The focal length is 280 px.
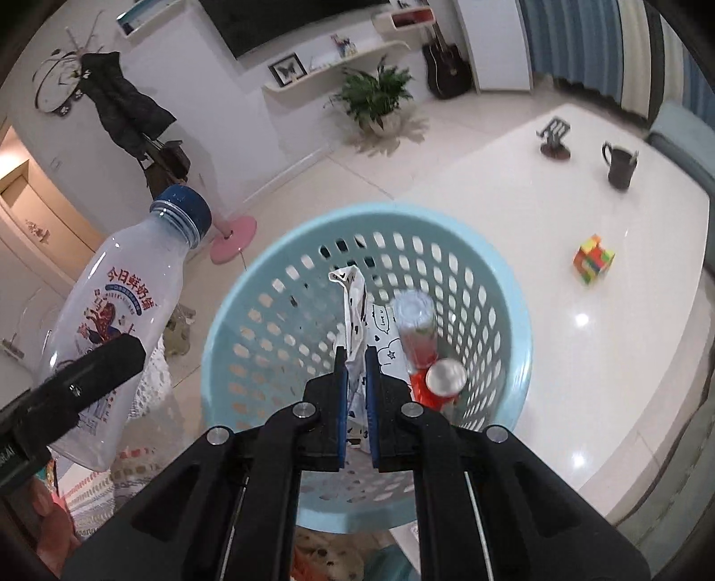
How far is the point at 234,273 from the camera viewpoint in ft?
4.521

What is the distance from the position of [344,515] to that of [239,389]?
0.524 feet

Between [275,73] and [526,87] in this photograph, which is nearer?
[275,73]

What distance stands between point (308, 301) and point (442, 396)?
7.83 inches

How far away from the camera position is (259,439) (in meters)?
0.063

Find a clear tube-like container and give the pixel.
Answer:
[416, 326]

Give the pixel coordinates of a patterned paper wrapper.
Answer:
(353, 313)

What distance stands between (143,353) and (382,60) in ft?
6.372

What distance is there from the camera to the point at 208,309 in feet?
4.306

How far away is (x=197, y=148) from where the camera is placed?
1264 mm

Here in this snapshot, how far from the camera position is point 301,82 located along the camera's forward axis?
1.296 meters

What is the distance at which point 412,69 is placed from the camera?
1.494m

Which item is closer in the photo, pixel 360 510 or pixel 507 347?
pixel 360 510

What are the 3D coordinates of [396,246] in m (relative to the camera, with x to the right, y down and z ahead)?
(0.039, -0.043, 0.266)

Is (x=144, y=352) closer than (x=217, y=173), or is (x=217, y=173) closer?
(x=144, y=352)

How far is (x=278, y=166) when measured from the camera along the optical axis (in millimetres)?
1612

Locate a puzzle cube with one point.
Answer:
(595,259)

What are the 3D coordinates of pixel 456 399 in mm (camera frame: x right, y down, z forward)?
(122, 134, 302)

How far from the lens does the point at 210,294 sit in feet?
4.504

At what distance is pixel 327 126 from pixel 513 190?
4.822 feet

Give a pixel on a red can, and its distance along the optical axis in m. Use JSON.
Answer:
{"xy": [440, 380], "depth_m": 0.315}

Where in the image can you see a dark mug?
(620,168)
